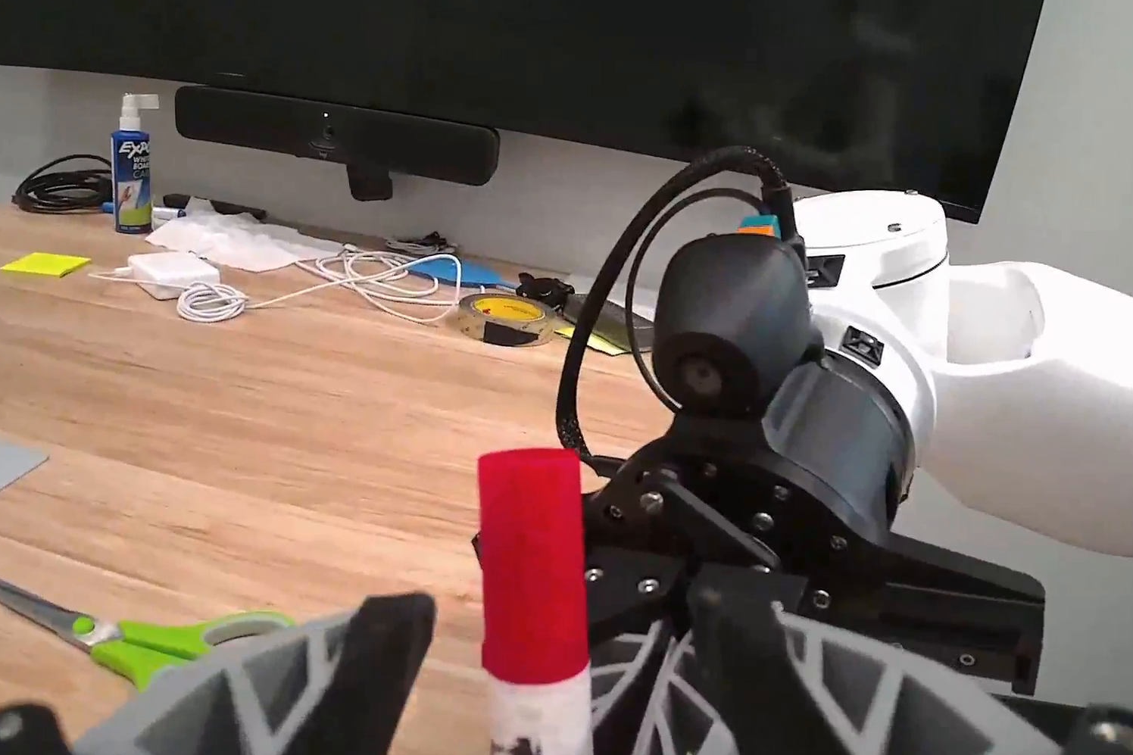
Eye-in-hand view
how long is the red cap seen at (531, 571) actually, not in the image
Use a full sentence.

Tip to tip, the red cap seen at (531, 571) measures about 35 millimetres.

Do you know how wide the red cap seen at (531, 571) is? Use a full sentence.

The true width of the red cap seen at (531, 571) is 15 millimetres.

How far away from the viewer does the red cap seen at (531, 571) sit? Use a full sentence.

Seen from the camera, the red cap seen at (531, 571) lies at a depth of 107 millimetres.

